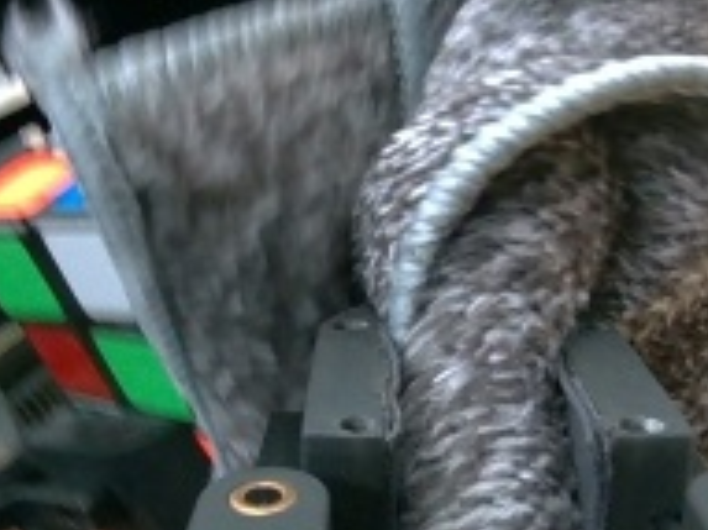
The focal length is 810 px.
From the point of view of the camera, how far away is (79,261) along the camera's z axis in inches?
4.48

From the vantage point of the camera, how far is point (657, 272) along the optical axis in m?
0.096

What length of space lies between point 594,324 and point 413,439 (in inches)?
1.11

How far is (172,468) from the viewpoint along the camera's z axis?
0.124 meters

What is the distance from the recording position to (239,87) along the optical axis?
0.374 feet

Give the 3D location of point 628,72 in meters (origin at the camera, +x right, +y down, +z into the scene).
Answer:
(0.031, -0.022, 0.091)

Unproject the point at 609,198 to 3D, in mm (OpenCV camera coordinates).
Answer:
(31, -8, 96)

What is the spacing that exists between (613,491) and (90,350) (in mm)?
84

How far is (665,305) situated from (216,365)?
6.0 centimetres

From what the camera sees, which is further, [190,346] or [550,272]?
[190,346]

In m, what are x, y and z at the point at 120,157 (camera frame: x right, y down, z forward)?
(-0.030, -0.014, 0.106)

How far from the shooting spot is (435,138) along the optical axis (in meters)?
0.092

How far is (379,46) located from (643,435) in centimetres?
6.0

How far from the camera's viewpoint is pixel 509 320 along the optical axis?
0.279 ft

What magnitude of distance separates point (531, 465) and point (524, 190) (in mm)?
31

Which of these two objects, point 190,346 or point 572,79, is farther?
point 190,346

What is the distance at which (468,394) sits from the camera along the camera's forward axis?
0.082 m

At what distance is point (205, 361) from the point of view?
0.379ft

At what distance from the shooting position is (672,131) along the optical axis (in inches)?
3.78

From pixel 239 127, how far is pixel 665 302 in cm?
6.1

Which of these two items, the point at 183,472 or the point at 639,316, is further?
the point at 183,472
